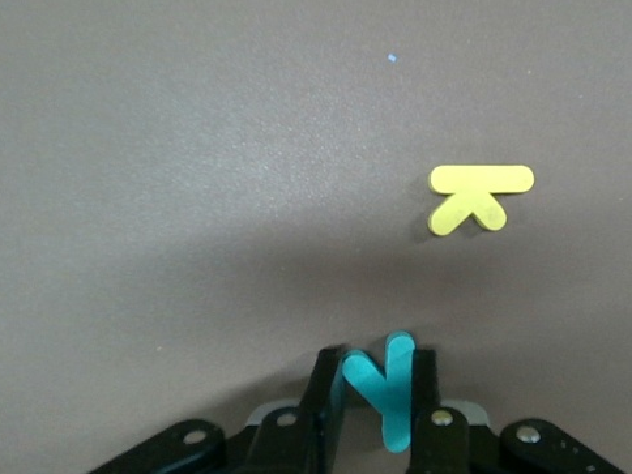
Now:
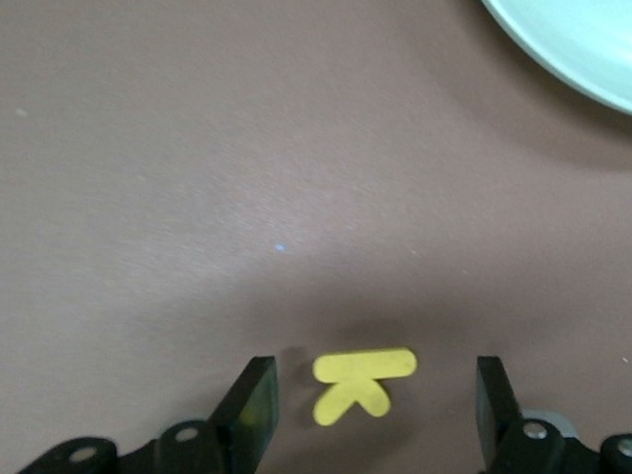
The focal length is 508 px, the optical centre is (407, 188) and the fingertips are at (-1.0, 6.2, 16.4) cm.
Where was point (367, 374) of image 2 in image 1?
[484, 187]
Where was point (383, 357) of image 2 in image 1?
[501, 170]
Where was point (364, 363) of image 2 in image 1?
[483, 175]
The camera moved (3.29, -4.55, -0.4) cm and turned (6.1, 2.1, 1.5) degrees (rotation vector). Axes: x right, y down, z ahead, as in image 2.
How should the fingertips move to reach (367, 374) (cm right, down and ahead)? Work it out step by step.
In image 1: (484, 187)
Lens distortion: small
Corrected for the turn = (484, 187) rotated by (-6.1, -2.1, -1.5) degrees = (466, 239)
Disparity in y = 239 - 374 = -135 px
Pixels from centre = 239 - 188 = 51 px
Depth = (focal length × move down - pixels from centre × move ahead) / disparity = (508 × (-4.55) - 51 × (-0.4)) / (-135) = (-2311.4 - (-20.4)) / (-135) = -2291 / (-135) = 17.0 cm
Right of the camera = (x - centre x) × depth / focal length = (367 - 407) × 17.0 / 508 = -1.3 cm
Down from the camera = (y - centre y) × depth / focal length = (374 - 188) × 17.0 / 508 = 6.2 cm
Offset = (right, down, depth) - fingertips = (-1.3, 6.2, 17.0) - (-1.0, 6.2, 16.4) = (-0.3, 0.0, 0.6) cm
Between the fingers? maybe
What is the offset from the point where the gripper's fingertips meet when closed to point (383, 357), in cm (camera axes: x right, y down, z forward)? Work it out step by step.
In image 1: (501, 170)
Lens distortion: small
Corrected for the turn = (501, 170) rotated by (-6.1, -2.1, -1.5) degrees = (482, 222)
Disparity in y = 222 - 357 = -135 px
Pixels from centre = 222 - 188 = 34 px
Depth = (focal length × move down - pixels from centre × move ahead) / disparity = (508 × (-4.55) - 34 × (-0.4)) / (-135) = (-2311.4 - (-13.6)) / (-135) = -2297.8 / (-135) = 17.0 cm
Right of the camera = (x - centre x) × depth / focal length = (383 - 407) × 17.0 / 508 = -0.8 cm
Down from the camera = (y - centre y) × depth / focal length = (357 - 188) × 17.0 / 508 = 5.7 cm
Offset = (right, down, depth) - fingertips = (-0.8, 5.7, 17.0) - (-1.0, 6.2, 16.4) = (0.2, -0.5, 0.6) cm
Between the fingers? maybe
